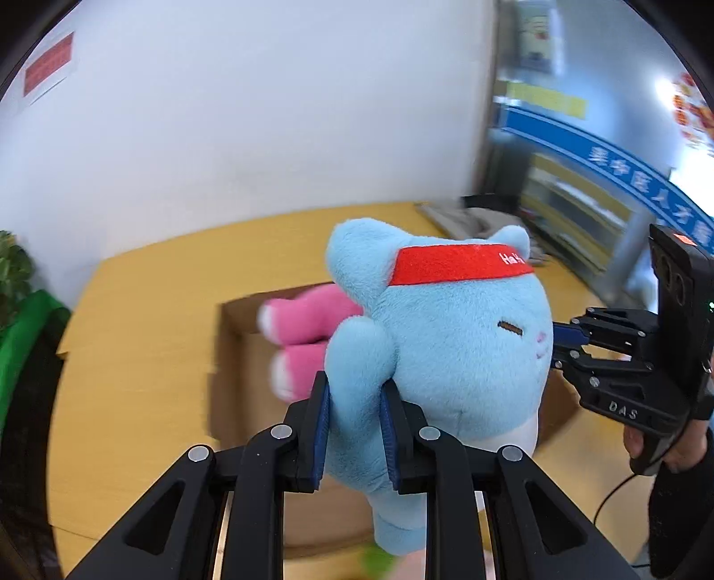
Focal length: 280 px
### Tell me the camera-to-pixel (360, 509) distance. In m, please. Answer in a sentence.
The camera is 0.259 m from pixel (360, 509).

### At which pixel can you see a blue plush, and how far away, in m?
(446, 338), 0.102 m

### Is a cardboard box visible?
Yep

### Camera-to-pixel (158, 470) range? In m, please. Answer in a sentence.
It's roughly 0.259 m from the lens.

